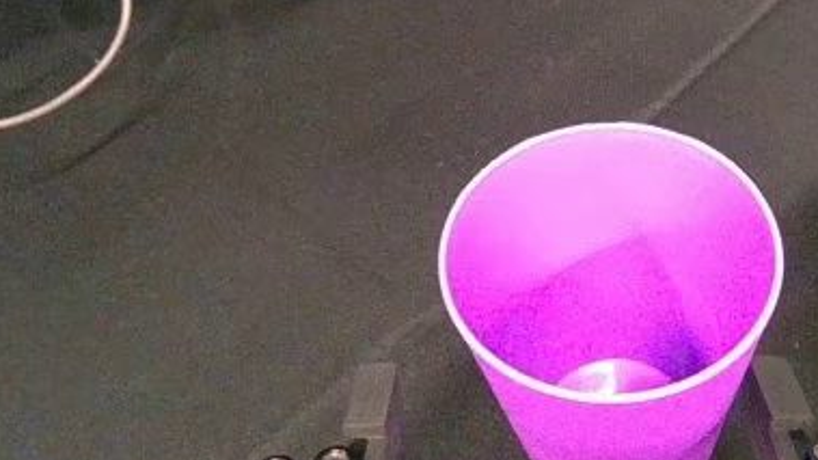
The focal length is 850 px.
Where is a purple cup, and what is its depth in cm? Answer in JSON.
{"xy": [611, 251], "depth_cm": 20.0}
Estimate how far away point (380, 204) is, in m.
0.277
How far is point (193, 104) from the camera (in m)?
0.318
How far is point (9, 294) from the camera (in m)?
0.261
